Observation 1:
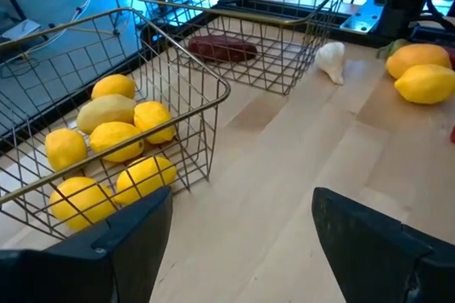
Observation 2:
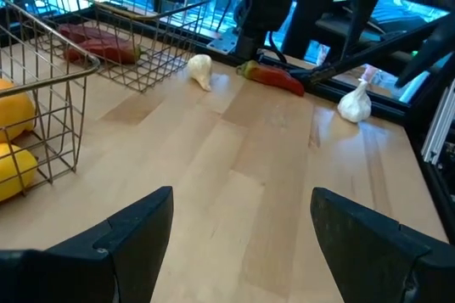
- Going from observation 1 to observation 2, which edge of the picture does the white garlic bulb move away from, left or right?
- right
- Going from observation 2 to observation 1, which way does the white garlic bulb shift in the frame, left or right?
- right
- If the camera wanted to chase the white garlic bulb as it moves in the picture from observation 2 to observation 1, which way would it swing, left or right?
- right
